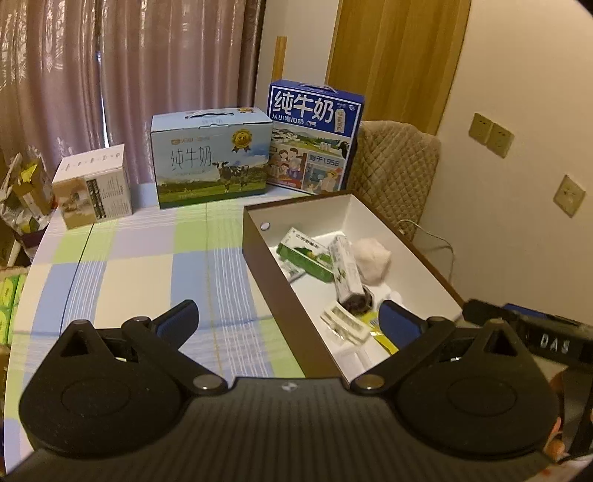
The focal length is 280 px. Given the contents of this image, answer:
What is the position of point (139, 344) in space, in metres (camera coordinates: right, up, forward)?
(-0.047, -0.034, 0.072)

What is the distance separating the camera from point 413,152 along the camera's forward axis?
33.54 inches

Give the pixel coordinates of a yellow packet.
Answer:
(384, 339)

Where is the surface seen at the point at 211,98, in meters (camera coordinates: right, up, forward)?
(-0.417, 0.728, 1.297)

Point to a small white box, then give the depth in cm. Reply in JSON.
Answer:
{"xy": [93, 189], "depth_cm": 48.7}

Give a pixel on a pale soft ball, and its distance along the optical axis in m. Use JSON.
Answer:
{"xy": [373, 260], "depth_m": 0.492}

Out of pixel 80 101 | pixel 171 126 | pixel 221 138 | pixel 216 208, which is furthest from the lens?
pixel 80 101

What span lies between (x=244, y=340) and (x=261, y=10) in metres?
1.44

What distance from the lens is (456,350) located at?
0.08 meters

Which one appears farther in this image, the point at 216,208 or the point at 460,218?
the point at 460,218

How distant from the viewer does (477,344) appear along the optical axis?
0.219ft

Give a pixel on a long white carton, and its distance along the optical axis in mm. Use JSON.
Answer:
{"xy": [347, 267], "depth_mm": 467}

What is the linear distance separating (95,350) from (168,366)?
25 millimetres

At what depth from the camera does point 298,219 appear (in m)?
0.55

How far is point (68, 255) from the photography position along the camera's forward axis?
1.493 feet

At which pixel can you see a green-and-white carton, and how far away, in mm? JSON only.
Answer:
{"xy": [304, 256], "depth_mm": 508}

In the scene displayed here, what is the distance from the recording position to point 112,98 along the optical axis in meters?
1.08

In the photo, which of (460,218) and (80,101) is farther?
(80,101)

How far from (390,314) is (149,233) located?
22.00 inches

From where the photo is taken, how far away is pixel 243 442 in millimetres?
41

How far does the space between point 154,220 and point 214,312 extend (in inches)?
11.27

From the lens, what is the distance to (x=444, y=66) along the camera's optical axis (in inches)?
27.86
